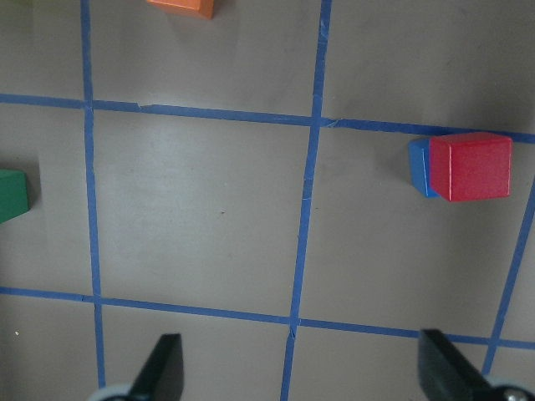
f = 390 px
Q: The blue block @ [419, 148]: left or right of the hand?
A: My answer: right.
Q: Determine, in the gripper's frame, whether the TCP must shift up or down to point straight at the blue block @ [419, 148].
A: It's up in the gripper's frame.
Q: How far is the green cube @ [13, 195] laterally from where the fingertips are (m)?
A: Just about 0.296 metres left.
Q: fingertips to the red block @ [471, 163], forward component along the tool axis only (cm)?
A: The red block @ [471, 163] is 16.0 centimetres ahead.
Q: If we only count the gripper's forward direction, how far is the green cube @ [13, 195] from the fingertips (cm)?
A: Roughly 27.4 centimetres.
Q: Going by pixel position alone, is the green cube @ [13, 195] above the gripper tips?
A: Yes.
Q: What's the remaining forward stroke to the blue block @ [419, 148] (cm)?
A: About 21.8 centimetres.
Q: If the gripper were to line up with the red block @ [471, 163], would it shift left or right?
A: It's right for the red block @ [471, 163].
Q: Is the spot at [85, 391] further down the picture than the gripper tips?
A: Yes.
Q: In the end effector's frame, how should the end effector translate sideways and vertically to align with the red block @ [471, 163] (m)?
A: It's 0.149 metres right and 0.070 metres up.
